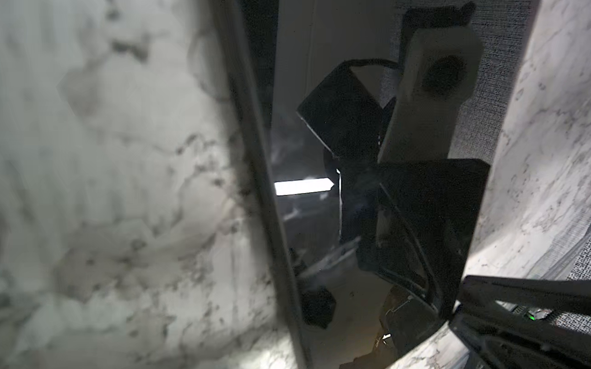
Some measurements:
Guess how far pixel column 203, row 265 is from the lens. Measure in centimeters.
6.6
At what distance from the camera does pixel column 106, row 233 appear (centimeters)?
5.3
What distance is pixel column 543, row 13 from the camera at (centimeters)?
11.2
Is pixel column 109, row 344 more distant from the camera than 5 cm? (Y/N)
Y.
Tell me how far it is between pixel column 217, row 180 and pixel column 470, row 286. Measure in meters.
0.125
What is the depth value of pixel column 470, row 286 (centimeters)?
13.0
